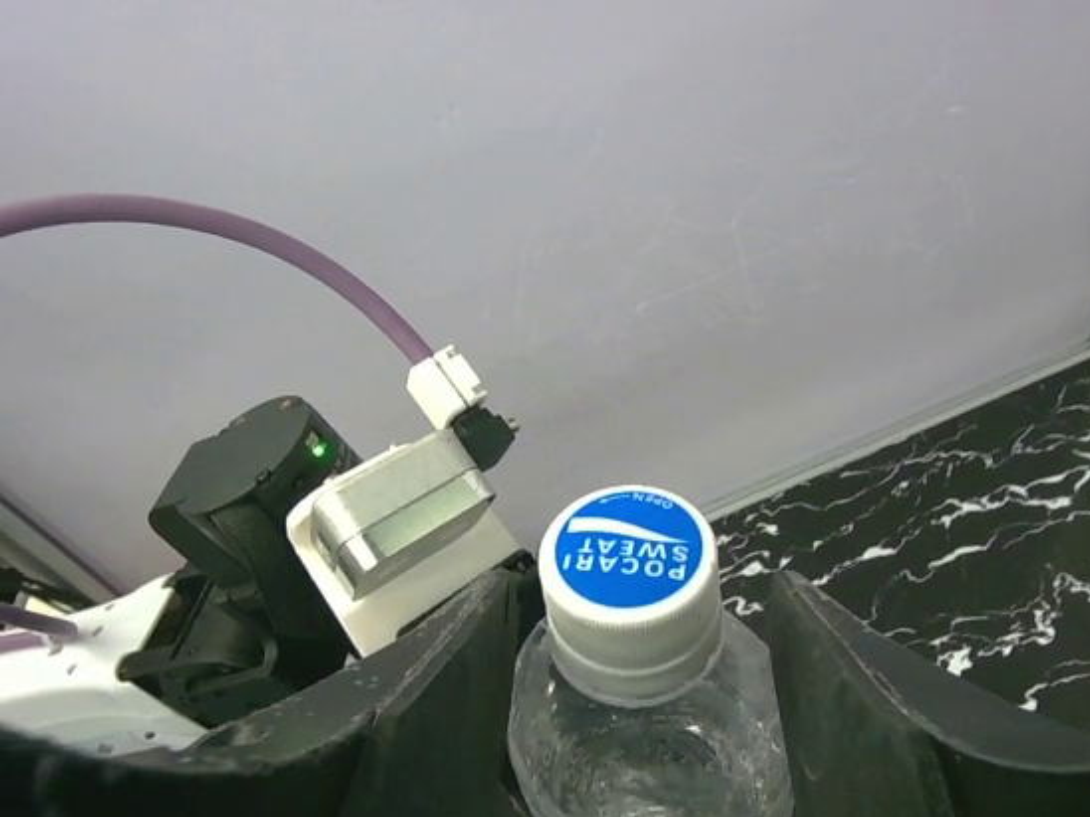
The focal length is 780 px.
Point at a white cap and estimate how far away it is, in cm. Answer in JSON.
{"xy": [629, 577], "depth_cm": 12.0}
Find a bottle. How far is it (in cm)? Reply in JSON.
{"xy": [647, 754], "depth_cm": 14.2}
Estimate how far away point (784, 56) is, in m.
0.57
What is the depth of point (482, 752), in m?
0.12
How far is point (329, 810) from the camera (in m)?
0.06
